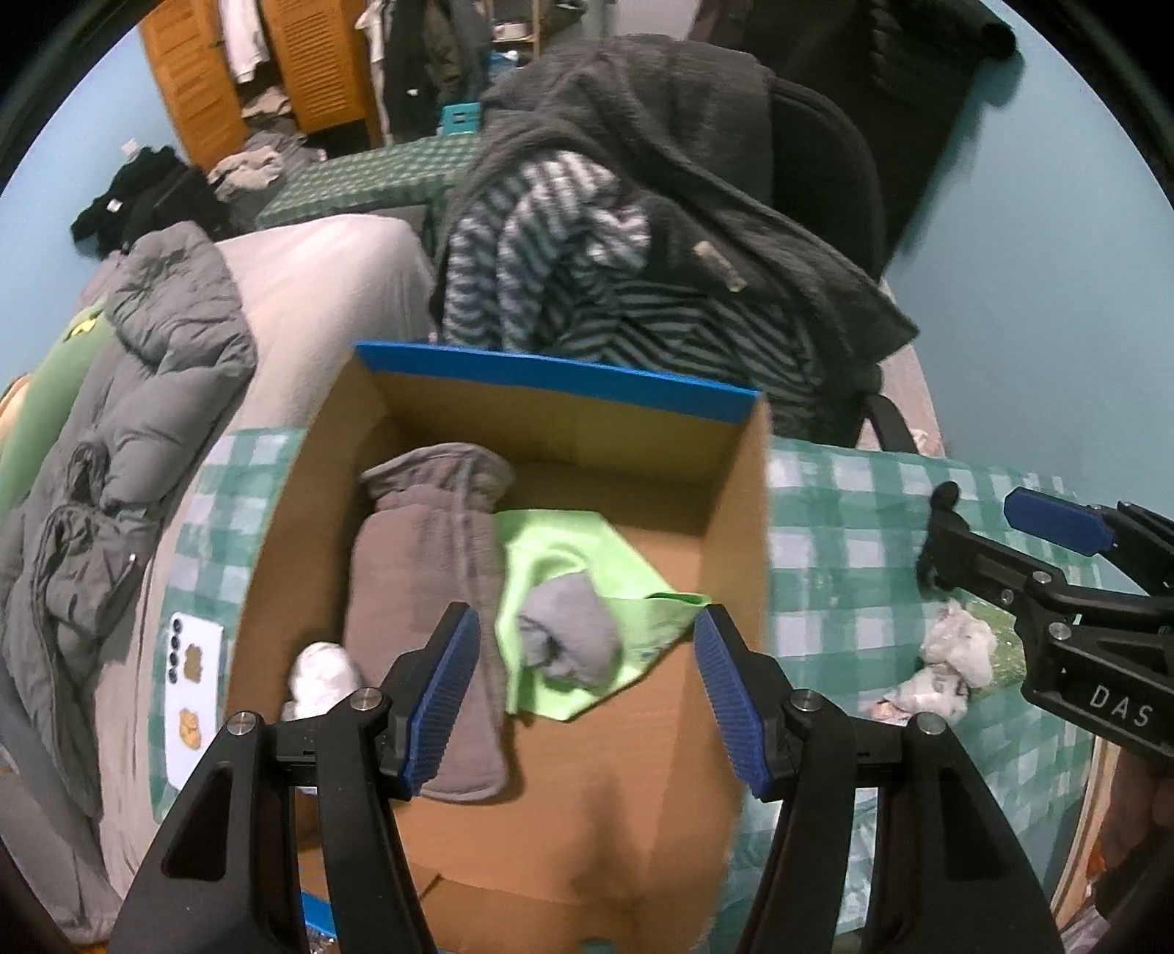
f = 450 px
**Question:** Ignore everything else; how wide is the rolled grey sock at (581, 632)? Roughly is fine.
**Answer:** 2in

**Question:** Please estimate how far the white sock at (323, 672) lies from the light green cloth at (558, 558). Roughly is fine.
**Answer:** 6in

**Question:** The grey-brown garment at (417, 573) from the open cardboard box at (725, 528), distance? Roughly is fine.
**Answer:** 7in

**Question:** Measure the chair at (821, 162) to the rolled grey sock at (581, 632), straight line. Roughly is fine.
**Answer:** 19in

